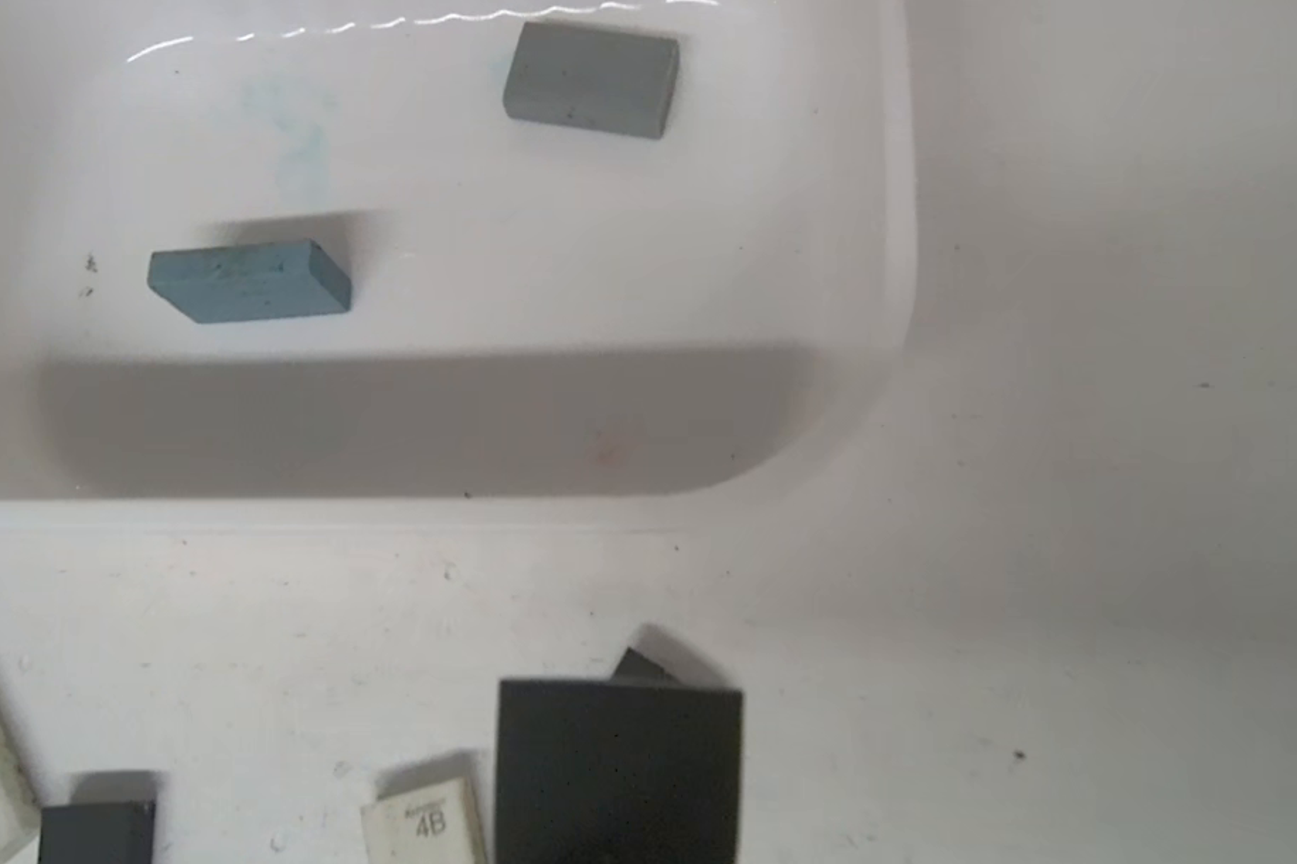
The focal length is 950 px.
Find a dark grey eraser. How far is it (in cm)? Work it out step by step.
Pixel: (595, 80)
Edge pixels: (510, 66), (674, 90)
Size in the image = sqrt((674 - 510)**2 + (90 - 66)**2) = 166 px
Real size ~ 4.6 cm
Depth = focal length * real size / size in the image = 950 * 4.6 / 166 = 26.3 cm
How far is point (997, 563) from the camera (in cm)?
22.3
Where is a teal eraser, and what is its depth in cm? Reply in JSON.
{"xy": [251, 283], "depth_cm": 24.4}
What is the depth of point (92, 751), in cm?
24.4
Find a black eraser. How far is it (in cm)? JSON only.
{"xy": [616, 781], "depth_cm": 9.3}
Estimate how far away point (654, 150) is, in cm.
26.2
